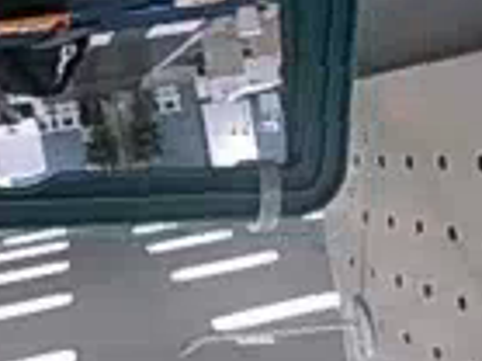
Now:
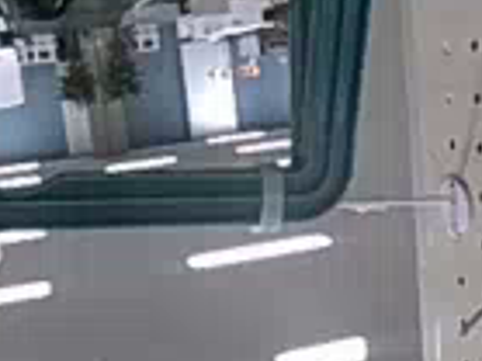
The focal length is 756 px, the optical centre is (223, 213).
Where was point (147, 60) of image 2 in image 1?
[169, 121]
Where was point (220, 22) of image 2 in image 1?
[236, 82]
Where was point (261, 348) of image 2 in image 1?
out of view
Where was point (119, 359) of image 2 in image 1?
out of view
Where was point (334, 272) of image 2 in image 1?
hidden
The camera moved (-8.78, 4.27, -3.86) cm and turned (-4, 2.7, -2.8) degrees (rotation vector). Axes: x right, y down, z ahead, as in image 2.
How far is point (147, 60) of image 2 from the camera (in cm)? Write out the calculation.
Same point in image 1: (169, 121)
Lens distortion: small
Corrected for the turn = (169, 121) rotated by (4, -2.7, 2.8) degrees = (138, 63)
Parallax in x = 138 - 147 = -9 px, too small to triangulate
Depth ≈ 661.7 cm
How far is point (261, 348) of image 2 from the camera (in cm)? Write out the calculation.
Same point in image 1: out of view, so can't triangulate
Depth ≈ 344.6 cm
